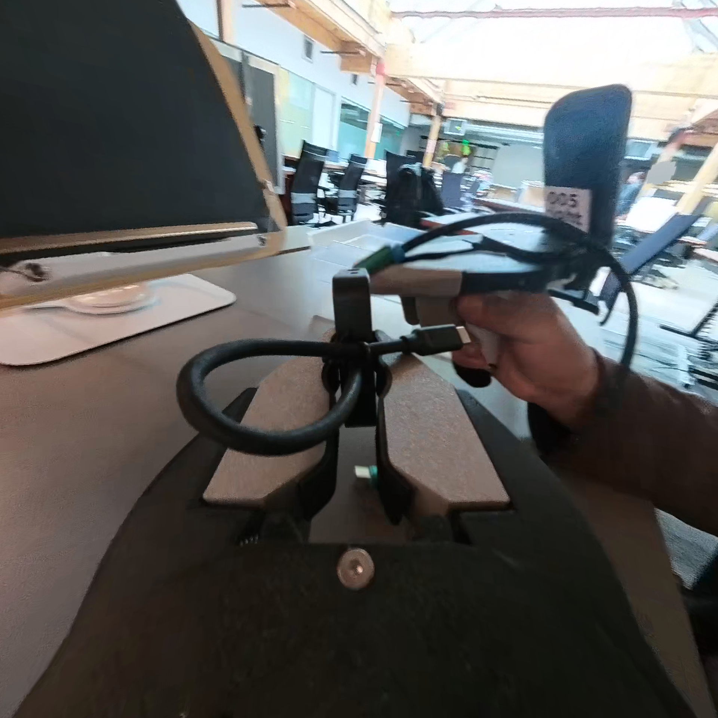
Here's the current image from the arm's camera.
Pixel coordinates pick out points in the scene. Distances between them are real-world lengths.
What is the Euclidean distance between the spot at pixel (91, 203) and the spot at pixel (416, 402)? Tell me briefly.
=> Estimated: 270 millimeters.
How far does the camera sit from the spot at pixel (264, 126)? Tell me briefly.
=> 826 millimeters, roughly.
i need the depth for the spot at pixel (672, 331)
Tell me briefly.
=> 3077 millimeters from the camera.
Determine the distance from the spot at pixel (606, 72) to the spot at pixel (12, 582). Tell me briefly.
=> My estimate is 7572 millimeters.
Given 9000 millimeters, is the spot at pixel (656, 304) nearer the camera than that?
=> yes
What's the distance to the spot at pixel (12, 582) from the camera position? Tell me briefly.
=> Somewhere near 134 millimeters.
Any idea how far the spot at pixel (672, 331) is from the spot at pixel (656, 304)? Tell me briefly.
=> Around 1061 millimeters, point to point.
Looking at this photo, what's the depth of the spot at pixel (91, 203)? Tell me briefly.
=> 213 millimeters or so.
